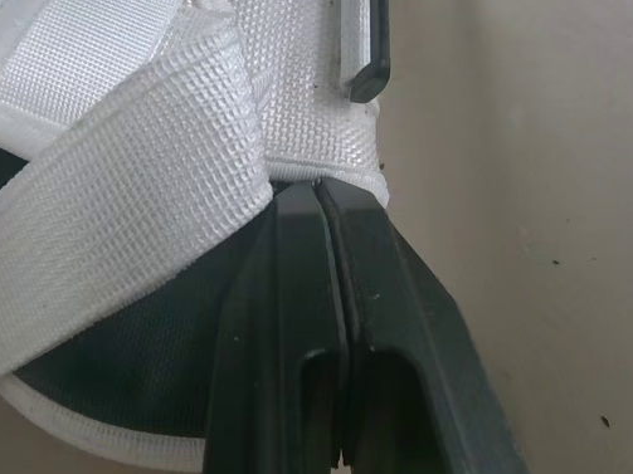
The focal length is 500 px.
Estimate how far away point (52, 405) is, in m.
0.083
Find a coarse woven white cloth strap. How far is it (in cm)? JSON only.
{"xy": [155, 177], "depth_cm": 6.7}
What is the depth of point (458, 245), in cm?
12.0
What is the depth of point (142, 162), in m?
0.068
